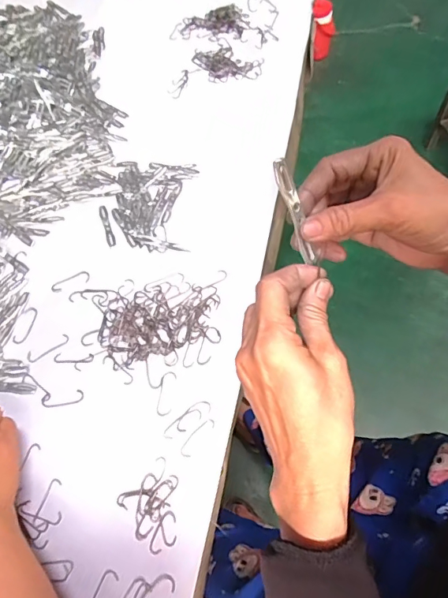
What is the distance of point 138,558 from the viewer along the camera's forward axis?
0.38 metres

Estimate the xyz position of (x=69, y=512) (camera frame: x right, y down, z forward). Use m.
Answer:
(-0.138, 0.190, 0.398)

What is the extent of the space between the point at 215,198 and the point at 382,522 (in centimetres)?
43.1

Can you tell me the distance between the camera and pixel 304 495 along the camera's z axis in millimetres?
241

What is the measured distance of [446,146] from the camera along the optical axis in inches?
61.32

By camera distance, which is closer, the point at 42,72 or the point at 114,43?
the point at 42,72

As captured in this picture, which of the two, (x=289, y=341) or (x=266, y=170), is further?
(x=266, y=170)

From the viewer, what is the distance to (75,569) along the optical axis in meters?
0.38

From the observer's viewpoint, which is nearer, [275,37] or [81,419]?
[81,419]

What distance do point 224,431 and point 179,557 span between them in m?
0.11

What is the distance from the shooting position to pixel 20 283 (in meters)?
0.52

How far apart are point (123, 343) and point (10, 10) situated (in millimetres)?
708

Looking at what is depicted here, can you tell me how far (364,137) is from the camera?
167.0 cm

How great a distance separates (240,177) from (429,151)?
1.33m

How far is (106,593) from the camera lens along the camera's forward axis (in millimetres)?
365

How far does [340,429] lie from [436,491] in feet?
0.84

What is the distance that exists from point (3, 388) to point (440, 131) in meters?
1.61

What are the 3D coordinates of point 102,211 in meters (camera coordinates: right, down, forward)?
(-0.154, -0.111, 0.566)

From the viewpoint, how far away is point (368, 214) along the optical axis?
0.872 ft

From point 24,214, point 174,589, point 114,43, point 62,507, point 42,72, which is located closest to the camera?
point 174,589

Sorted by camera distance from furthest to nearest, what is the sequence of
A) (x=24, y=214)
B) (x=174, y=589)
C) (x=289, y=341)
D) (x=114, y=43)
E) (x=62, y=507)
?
(x=114, y=43) → (x=24, y=214) → (x=62, y=507) → (x=174, y=589) → (x=289, y=341)

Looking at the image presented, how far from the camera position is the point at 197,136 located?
2.005ft

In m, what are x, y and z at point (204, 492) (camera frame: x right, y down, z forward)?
(-0.017, 0.173, 0.399)
